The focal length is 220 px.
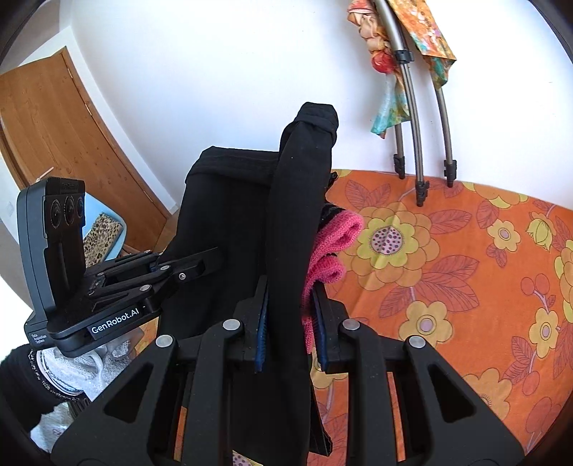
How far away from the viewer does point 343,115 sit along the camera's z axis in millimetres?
397

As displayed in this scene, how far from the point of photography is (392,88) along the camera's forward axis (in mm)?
256

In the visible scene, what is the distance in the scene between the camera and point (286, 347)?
0.299 feet

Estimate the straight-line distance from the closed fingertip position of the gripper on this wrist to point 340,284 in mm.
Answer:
200

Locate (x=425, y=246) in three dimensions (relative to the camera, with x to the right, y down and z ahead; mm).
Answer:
(209, 30, 286)

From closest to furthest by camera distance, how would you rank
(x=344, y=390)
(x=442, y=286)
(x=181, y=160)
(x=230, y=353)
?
1. (x=230, y=353)
2. (x=344, y=390)
3. (x=442, y=286)
4. (x=181, y=160)

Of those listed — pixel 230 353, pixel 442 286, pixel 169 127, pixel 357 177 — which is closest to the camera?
pixel 230 353

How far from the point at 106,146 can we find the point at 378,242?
5.987ft

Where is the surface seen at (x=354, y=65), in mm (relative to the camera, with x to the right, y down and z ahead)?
(116, -284, 300)

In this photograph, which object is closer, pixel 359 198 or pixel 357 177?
pixel 359 198

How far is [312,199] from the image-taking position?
10.2 centimetres

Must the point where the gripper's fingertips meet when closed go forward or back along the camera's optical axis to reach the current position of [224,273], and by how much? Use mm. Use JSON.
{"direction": "forward", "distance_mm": 24}

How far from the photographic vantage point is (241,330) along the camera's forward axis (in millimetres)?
74

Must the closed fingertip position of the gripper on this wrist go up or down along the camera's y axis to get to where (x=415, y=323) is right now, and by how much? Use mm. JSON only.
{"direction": "down", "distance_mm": 83}

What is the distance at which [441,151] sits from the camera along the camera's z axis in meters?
0.321

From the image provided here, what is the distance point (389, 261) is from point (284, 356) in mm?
259

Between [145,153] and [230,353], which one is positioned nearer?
[230,353]

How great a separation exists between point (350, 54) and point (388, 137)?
0.179 metres

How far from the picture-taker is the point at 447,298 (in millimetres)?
221

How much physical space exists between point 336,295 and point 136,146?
1.698 m

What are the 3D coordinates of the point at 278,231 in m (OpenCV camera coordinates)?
(-0.004, 0.002, 0.104)

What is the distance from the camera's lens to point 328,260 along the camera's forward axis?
0.109 m

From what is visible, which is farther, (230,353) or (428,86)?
(428,86)

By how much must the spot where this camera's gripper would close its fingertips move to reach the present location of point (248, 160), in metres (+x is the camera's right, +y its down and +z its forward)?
(-0.029, -0.084, 0.022)

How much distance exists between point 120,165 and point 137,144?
234 mm

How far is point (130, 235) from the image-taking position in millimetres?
1304

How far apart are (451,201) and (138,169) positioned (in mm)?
1922
